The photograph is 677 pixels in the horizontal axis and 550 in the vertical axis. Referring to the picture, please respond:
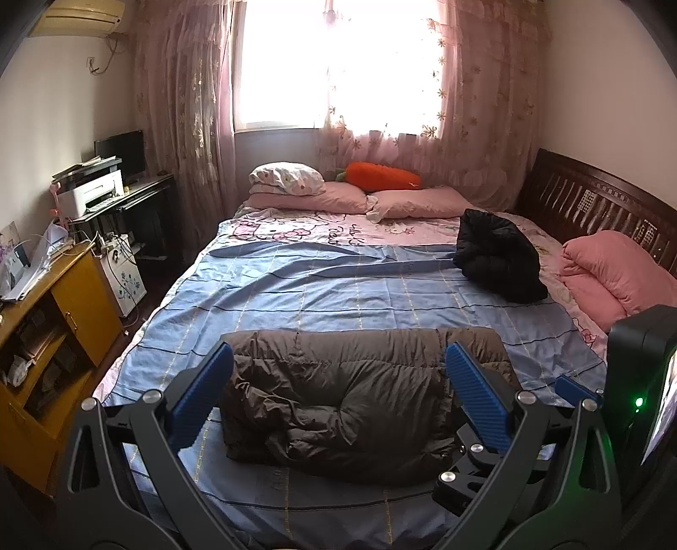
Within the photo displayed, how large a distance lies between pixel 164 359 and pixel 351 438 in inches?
18.56

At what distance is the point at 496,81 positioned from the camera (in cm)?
118.8

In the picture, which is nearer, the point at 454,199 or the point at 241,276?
the point at 241,276

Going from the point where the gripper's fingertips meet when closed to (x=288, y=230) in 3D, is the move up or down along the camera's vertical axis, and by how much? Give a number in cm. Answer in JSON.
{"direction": "up", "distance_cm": 20.9}

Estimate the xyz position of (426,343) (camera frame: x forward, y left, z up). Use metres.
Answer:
(0.467, -0.169, -0.143)

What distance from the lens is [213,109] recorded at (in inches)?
51.23

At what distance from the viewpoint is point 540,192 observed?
1425mm

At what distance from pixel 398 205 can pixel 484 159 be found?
882mm

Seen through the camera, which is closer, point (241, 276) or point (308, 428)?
point (308, 428)

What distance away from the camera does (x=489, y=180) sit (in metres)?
1.577

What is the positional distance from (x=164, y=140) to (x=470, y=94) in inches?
85.40

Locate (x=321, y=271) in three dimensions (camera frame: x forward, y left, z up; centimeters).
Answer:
(82.2, 5.3, -0.7)

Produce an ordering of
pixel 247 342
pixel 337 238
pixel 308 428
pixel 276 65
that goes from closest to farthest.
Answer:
pixel 308 428 → pixel 247 342 → pixel 337 238 → pixel 276 65

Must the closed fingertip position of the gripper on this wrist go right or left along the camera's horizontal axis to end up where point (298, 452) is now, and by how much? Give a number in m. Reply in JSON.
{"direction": "left", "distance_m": 0.052}

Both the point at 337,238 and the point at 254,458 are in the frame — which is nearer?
the point at 254,458

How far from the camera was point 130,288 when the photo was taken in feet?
3.992

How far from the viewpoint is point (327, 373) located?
1.283ft

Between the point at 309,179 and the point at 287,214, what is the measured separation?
0.770ft

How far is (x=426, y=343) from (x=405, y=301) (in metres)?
0.271

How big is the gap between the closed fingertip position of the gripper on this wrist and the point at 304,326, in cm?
51.4

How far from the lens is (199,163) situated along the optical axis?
140.8cm

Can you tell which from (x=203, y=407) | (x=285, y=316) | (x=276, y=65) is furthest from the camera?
(x=276, y=65)

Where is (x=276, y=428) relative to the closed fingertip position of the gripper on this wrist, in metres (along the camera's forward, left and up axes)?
(0.180, 0.087, -0.191)

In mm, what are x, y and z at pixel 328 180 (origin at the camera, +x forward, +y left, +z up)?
(1585, 60, 570)

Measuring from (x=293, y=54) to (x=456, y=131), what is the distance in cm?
120.9

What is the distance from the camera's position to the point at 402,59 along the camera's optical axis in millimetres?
1210

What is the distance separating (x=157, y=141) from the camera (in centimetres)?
140.5
